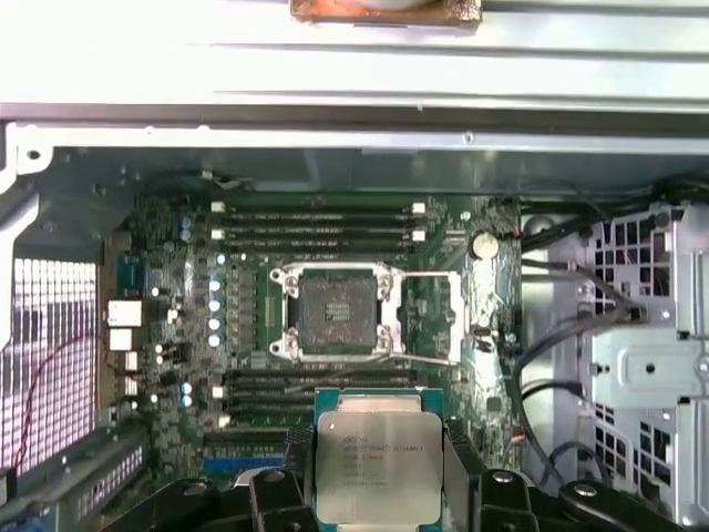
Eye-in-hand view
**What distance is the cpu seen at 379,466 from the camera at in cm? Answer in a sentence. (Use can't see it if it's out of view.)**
It's 14.9 centimetres away.

